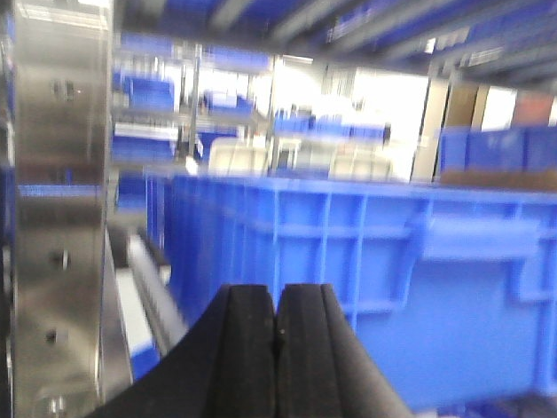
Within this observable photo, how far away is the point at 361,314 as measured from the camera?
11.99 inches

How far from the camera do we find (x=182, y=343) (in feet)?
0.273

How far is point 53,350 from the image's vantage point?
0.970 feet

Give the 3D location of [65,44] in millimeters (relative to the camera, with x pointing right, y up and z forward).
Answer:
(-121, 93, 242)

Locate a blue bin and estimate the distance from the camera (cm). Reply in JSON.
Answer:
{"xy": [384, 279], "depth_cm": 30.5}

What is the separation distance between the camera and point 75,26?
0.242 m

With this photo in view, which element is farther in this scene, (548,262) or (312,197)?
(548,262)

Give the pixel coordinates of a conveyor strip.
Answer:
[158, 290]

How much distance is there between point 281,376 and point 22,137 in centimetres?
22.8

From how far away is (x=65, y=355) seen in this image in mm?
304

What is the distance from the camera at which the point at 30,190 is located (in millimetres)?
244

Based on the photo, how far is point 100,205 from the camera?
296 mm

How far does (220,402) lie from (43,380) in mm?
289

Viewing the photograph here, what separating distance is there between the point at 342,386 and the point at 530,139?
1119mm

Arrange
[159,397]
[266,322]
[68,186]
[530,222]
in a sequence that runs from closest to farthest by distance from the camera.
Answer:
[159,397], [266,322], [68,186], [530,222]

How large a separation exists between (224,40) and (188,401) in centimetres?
99.8

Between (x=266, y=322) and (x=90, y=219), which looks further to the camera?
(x=90, y=219)

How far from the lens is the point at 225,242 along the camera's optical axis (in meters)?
0.367

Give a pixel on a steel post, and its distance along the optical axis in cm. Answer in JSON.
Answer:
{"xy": [56, 217], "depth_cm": 26.7}

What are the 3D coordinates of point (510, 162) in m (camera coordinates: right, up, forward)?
(0.546, 0.110, 1.049)
